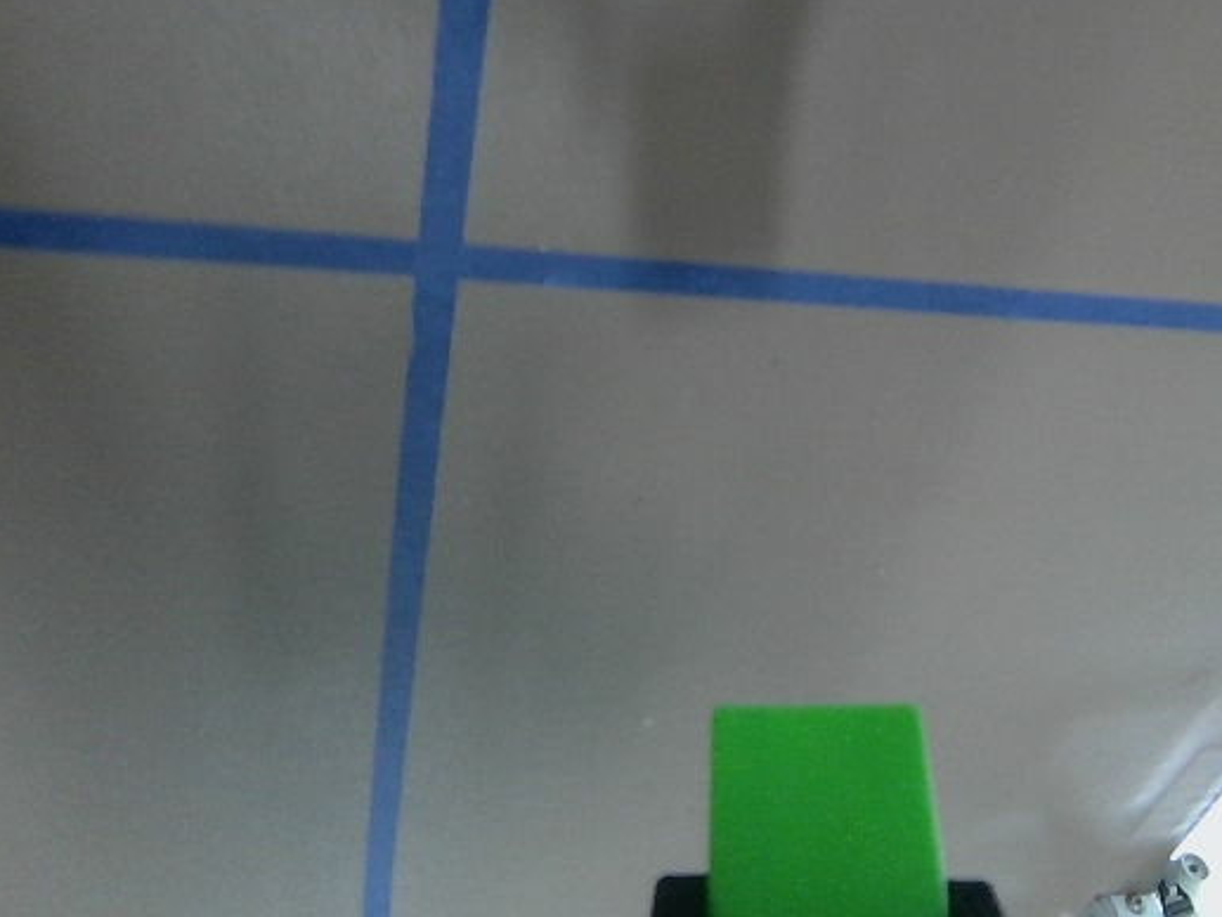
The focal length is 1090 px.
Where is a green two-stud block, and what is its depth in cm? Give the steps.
Pixel: (816, 800)
Edges: (712, 810), (934, 810)
Apparent span = 934 − 712 = 222 px
Physical span ≈ 3.1 cm
Depth = focal length × physical span ÷ apparent span = 1090 × 3.1 ÷ 222 = 15.2 cm
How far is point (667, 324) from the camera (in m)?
0.287
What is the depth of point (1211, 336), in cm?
34.0
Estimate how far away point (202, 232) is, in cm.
24.0
